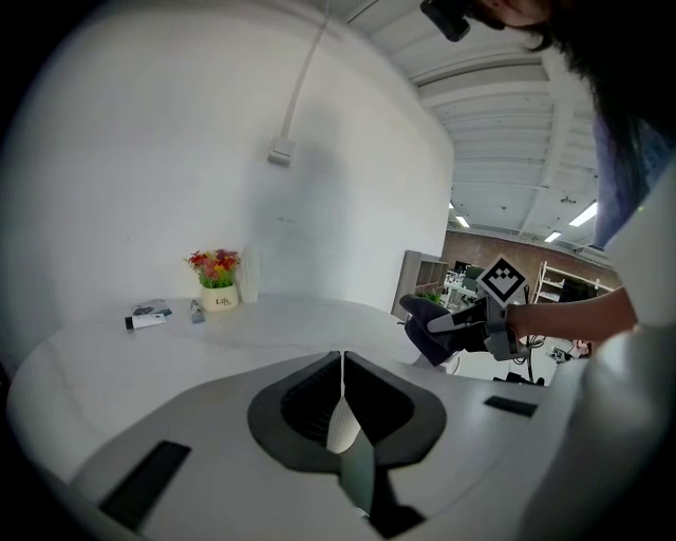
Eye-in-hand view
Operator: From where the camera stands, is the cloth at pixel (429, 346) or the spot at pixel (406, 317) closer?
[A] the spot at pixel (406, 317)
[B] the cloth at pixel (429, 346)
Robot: B
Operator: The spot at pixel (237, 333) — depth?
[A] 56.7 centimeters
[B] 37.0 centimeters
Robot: B
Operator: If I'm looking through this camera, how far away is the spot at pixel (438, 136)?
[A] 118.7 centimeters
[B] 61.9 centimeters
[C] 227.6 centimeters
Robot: A
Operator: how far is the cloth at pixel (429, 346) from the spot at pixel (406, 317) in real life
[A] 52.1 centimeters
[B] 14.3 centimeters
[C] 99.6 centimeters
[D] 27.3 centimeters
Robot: C
